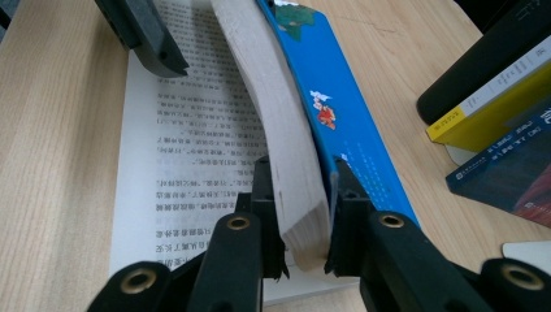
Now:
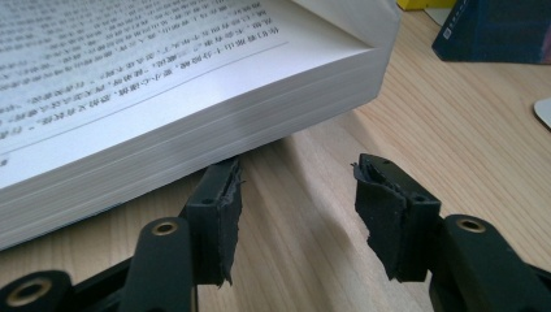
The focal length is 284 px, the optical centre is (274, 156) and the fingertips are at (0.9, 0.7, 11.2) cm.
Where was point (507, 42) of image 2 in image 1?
[495, 194]
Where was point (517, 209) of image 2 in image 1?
out of view
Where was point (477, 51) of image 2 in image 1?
[475, 193]
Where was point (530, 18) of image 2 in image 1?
[514, 186]
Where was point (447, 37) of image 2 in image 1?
[458, 178]
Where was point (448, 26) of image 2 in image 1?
[462, 172]
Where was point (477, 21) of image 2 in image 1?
[482, 178]
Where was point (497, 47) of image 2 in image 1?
[488, 195]
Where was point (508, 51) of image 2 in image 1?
[494, 199]
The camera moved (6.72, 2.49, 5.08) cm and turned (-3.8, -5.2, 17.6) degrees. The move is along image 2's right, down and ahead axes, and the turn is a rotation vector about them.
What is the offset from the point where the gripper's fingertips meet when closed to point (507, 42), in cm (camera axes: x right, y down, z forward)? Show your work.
Match in image 1: (495, 194)
Lens distortion: small
Corrected for the turn = (495, 194) rotated by (3.8, 5.2, -17.6) degrees = (538, 99)
Disparity in y = 99 - 42 = 57 px
Pixels from centre = 99 - 156 = -57 px
Depth = (focal length × move down - pixels from centre × move ahead) / disparity = (284 × 2.49 - (-57) × 5.08) / 57 = (707.16 - (-289.56)) / 57 = 996.72 / 57 = 17.5 cm
Right of the camera ≈ 14.5 cm
Down from the camera ≈ -7.1 cm
Offset = (right, down, depth) - fingertips = (14.5, -7.1, 17.5) - (0.9, 0.7, 11.2) = (13.6, -7.8, 6.3) cm
Between the fingers? no
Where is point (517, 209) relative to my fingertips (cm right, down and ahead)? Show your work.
Match in image 1: out of view, so can't triangulate
Depth ≈ 12.7 cm
Right of the camera = (x - centre x) × depth / focal length = (517 - 274) × 12.7 / 284 = 10.9 cm
Down from the camera = (y - centre y) × depth / focal length = (209 - 156) × 12.7 / 284 = 2.4 cm
Offset = (right, down, depth) - fingertips = (10.9, 2.4, 12.7) - (0.9, 0.7, 11.2) = (10.0, 1.7, 1.5) cm
Between the fingers? no
